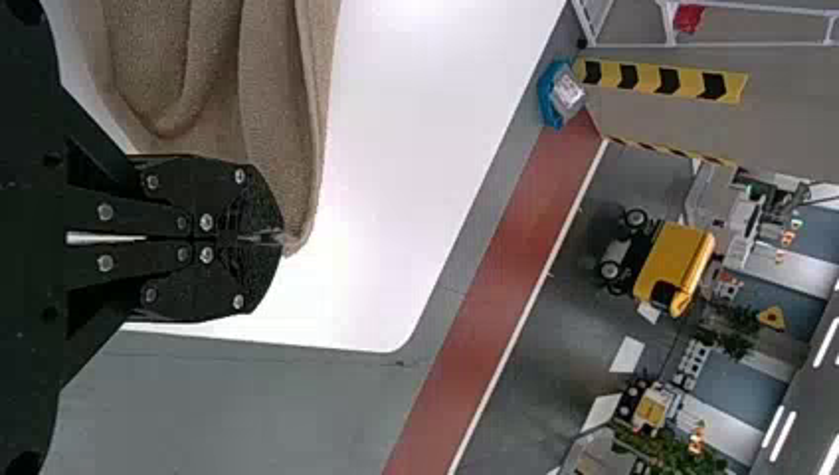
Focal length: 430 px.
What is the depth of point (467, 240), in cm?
214.2
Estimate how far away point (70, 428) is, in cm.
107.5
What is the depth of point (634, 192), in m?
3.979
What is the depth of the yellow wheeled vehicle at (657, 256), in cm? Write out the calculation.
Physical span ≈ 72.4 cm
Edge pixels: (641, 299), (670, 222)
Span in pixels = √((670 − 641)² + (299 − 222)²) = 82 px
Depth = focal length × physical span / span in pixels = 430 × 72.4 / 82 = 379.7 cm
